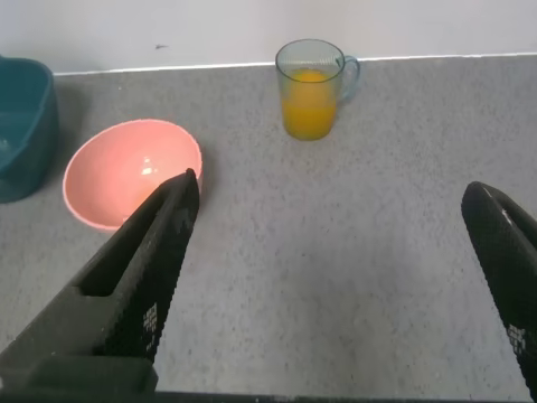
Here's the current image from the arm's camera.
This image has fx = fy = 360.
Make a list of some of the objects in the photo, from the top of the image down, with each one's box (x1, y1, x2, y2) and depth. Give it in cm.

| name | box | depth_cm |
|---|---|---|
| glass mug | [275, 39, 360, 140] | 47.3 |
| pink bowl | [63, 120, 202, 231] | 43.3 |

